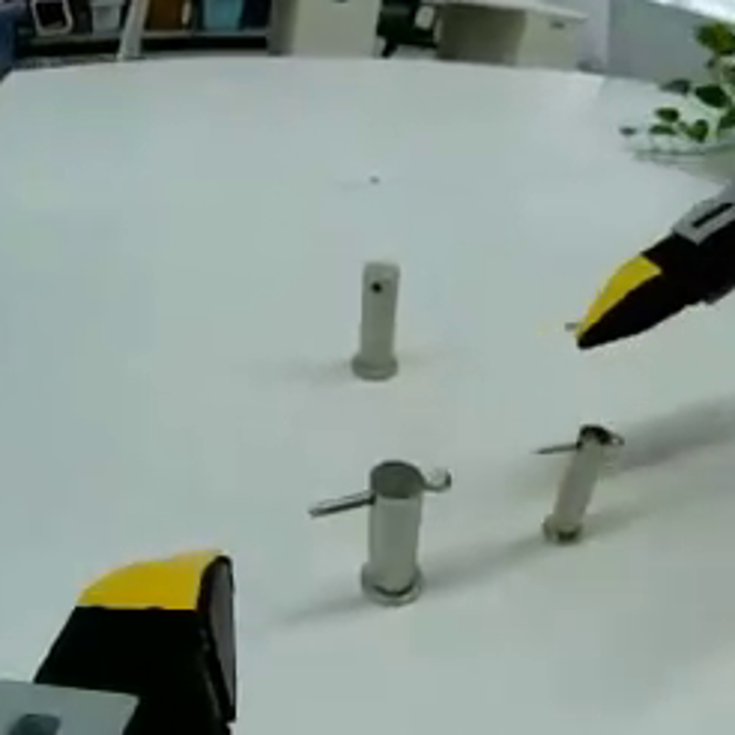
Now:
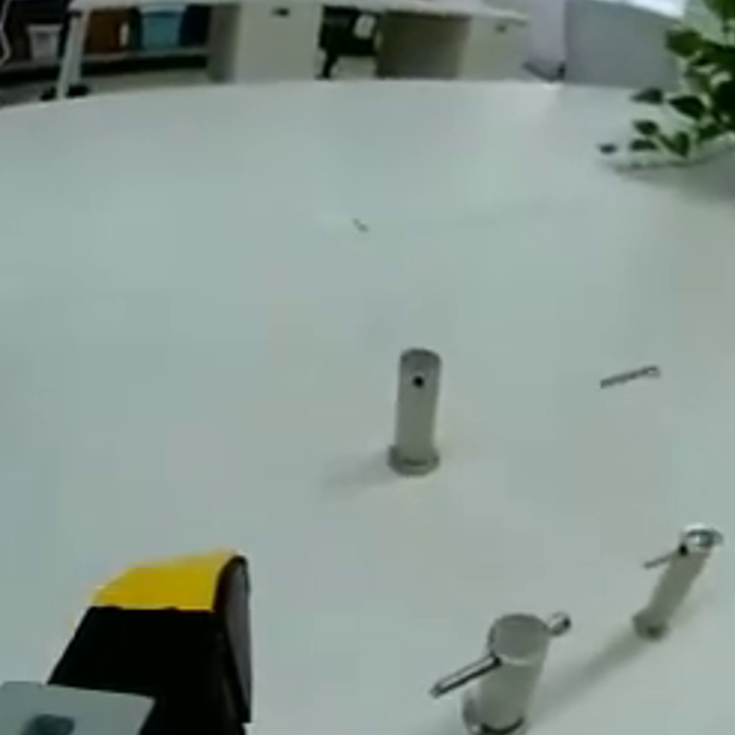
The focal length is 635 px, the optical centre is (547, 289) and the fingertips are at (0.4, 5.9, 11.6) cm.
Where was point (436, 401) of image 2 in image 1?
[395, 309]
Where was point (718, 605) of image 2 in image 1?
[635, 519]
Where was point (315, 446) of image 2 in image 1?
[289, 350]
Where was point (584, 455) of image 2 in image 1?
[532, 378]
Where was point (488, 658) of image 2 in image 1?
[365, 495]
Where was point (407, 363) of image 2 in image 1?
[368, 272]
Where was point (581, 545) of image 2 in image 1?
[510, 451]
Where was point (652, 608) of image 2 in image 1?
[561, 511]
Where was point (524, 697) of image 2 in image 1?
[412, 550]
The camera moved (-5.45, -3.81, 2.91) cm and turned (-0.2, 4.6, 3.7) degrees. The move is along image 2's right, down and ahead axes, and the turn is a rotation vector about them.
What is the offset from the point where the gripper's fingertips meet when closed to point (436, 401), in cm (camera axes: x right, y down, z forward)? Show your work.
Match in image 1: (395, 309)
Lens distortion: small
Without the rotation = (395, 309) rotated by (0.2, -4.6, -3.7) degrees = (342, 319)
Shift in x = 342 − 436 = -94 px
Pixels from centre = 342 − 547 = -205 px
Depth = (focal length × move right − pixels from centre × move ahead) ÷ shift = (635 × (-5.45) − (-205) × 2.91) ÷ (-94) = (-3460.75 − (-596.55)) ÷ (-94) = -2864.2 ÷ (-94) = 30.5 cm
Right of the camera ≈ -5.5 cm
Down from the camera ≈ 5.5 cm
From the fingertips = (right, down, depth) − fingertips = (-5.5, 5.5, 30.5) − (0.4, 5.9, 11.6) = (-5.9, -0.4, 18.9) cm
If I closed now, would that point be between the fingertips? no
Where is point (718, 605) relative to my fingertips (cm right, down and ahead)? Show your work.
Match in image 1: (635, 519)
Lens distortion: too large to triangulate
Depth by eye ≈ 26.7 cm
Right of the camera ≈ 8.1 cm
Down from the camera ≈ 15.0 cm
From the fingertips = (right, down, depth) − fingertips = (8.1, 15.0, 26.7) − (0.4, 5.9, 11.6) = (7.7, 9.1, 15.1) cm
If I closed now, would that point be between the fingertips? no
